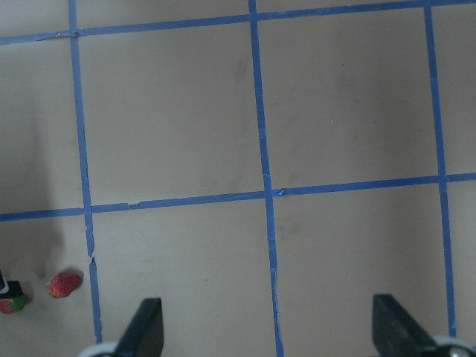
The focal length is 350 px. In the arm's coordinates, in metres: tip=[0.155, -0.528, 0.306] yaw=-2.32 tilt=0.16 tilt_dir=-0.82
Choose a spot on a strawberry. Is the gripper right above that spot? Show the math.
Strawberry: at (63, 282)
Going straight down, the gripper lands at: (248, 234)
Gap right in the picture ≈ -0.238 m
Gap up in the picture ≈ -0.055 m
Picture right, in the arm's axes = (cos(yaw), sin(yaw)) = (cos(-2.32), sin(-2.32)) = (-0.681, -0.732)
Picture up, in the arm's axes = (-sin(yaw), cos(yaw)) = (0.732, -0.681)
Move = gap right · picture right + gap up · picture up = -0.238 · (-0.681, -0.732) + (-0.055) · (0.732, -0.681) = (0.122, 0.212) m
Goal = tip + move = (0.155, -0.528) + (0.122, 0.212) = (0.277, -0.316) m
Length of the move = √(0.122² + 0.212²) = 0.245 m
Lined up (within 0.02 m)? 0.245 ≥ 0.02, so no
